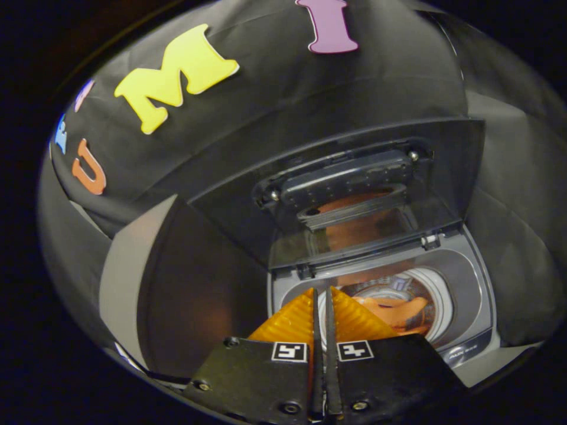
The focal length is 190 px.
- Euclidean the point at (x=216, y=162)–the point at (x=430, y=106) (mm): 689
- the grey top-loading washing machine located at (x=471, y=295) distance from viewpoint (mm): 160
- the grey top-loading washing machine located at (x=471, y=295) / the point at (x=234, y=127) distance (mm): 702
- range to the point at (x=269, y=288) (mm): 352
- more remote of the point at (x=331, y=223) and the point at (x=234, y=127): point at (x=234, y=127)
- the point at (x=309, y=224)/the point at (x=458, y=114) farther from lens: point at (x=458, y=114)
